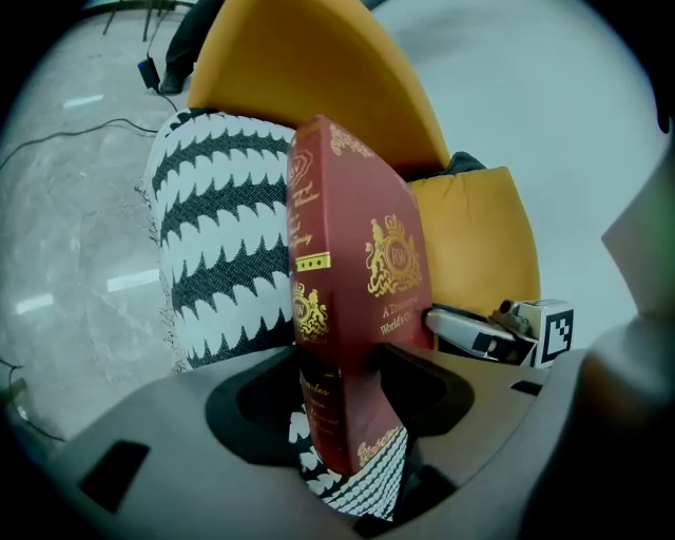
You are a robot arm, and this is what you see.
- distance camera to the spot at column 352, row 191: 95 millimeters.
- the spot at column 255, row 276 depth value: 121 millimeters.
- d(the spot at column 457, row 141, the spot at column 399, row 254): 619 millimeters.
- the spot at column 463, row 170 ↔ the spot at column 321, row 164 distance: 489 millimeters.
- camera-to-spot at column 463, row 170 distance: 335 millimeters.
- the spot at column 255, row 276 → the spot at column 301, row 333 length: 67 millimeters.
